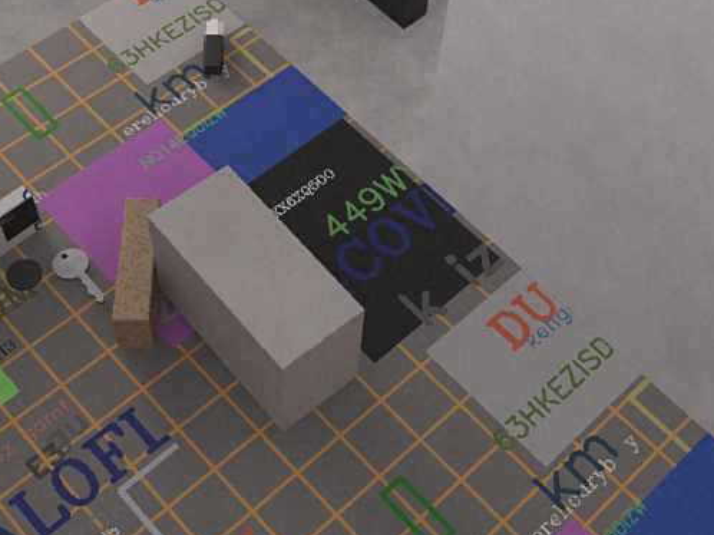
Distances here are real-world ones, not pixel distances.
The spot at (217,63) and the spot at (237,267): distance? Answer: 22.0 centimeters.
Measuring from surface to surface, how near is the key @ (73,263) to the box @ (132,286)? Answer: 1.2 centimeters.
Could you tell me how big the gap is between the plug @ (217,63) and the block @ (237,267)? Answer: 13.6 centimeters.
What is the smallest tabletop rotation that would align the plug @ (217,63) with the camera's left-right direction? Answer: 88°.
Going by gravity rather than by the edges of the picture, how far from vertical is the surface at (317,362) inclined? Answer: 0°.
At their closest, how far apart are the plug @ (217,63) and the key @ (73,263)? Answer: 16.1 centimeters.
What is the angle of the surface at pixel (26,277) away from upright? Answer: 90°.
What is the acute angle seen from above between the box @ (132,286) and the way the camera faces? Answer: 6°.
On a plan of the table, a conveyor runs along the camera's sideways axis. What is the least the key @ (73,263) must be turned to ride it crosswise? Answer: 37°.
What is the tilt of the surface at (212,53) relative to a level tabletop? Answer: 2°.
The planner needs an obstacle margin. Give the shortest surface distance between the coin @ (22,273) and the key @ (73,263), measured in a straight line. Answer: 0.7 centimeters.
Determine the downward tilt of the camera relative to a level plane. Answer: 59°.
